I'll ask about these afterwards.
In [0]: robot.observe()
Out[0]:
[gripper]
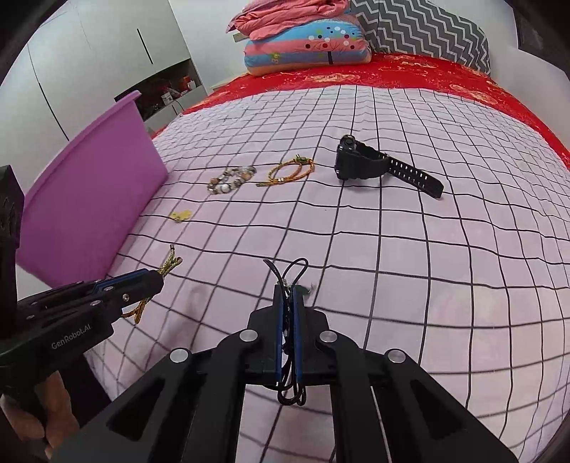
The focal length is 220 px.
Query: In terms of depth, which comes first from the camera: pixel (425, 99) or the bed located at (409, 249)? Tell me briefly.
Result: It's the bed located at (409, 249).
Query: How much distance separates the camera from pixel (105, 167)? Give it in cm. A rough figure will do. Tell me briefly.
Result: Depth: 23 centimetres.
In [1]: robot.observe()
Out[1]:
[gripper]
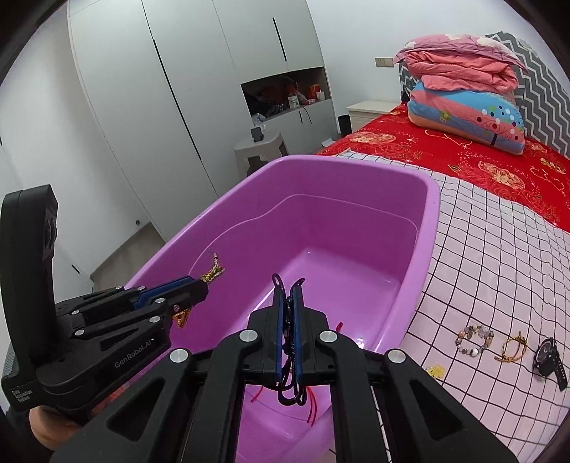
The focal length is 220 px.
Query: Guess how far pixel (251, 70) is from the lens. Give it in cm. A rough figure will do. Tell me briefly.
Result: The camera is 128 centimetres from pixel (251, 70).
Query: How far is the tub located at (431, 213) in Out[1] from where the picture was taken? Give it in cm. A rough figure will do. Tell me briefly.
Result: Somewhere near 17 centimetres.
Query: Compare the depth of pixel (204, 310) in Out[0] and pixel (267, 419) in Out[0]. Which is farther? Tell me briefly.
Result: Pixel (204, 310) in Out[0], by depth.
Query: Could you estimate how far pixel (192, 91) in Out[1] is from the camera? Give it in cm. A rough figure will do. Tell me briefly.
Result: Around 110 centimetres.
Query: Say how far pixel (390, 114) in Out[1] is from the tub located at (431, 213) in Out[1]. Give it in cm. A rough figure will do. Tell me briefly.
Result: 127 centimetres
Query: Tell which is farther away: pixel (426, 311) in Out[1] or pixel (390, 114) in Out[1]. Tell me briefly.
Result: It's pixel (390, 114) in Out[1].
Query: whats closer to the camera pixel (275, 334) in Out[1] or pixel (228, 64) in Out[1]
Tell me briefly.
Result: Going with pixel (275, 334) in Out[1].
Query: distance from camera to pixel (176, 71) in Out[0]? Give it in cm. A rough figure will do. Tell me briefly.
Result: That's 164 centimetres.
